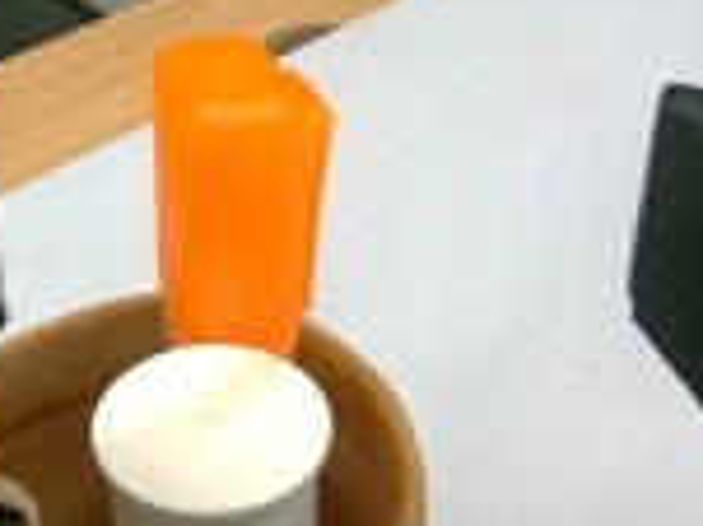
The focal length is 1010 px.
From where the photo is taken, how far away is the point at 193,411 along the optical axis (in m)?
0.115

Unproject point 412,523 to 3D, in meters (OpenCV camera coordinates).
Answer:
(0.007, 0.033, 0.130)

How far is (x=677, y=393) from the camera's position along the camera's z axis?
249 mm

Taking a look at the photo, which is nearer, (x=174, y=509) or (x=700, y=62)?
(x=174, y=509)

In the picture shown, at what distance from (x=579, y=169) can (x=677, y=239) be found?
0.696 ft

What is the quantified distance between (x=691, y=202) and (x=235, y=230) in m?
0.050

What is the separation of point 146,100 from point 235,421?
0.272m

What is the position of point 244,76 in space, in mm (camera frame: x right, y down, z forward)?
(-13, -22, 120)

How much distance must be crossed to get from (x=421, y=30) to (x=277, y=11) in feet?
0.248

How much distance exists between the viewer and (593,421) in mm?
242

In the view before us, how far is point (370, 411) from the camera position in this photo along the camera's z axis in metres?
0.145

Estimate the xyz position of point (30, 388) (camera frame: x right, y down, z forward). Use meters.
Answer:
(-0.050, 0.020, 0.155)

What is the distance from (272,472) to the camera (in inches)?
4.27

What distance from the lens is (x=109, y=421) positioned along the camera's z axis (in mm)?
113

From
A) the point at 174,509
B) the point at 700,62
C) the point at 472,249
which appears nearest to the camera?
the point at 174,509

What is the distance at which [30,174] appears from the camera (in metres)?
0.332

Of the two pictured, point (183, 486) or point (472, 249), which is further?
point (472, 249)

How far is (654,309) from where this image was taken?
110mm

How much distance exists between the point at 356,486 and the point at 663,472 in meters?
0.107

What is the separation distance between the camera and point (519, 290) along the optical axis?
27.3 cm

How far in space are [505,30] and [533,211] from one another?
10.2 cm

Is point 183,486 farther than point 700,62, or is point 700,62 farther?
point 700,62

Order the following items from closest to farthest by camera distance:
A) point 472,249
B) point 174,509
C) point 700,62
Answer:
point 174,509, point 472,249, point 700,62
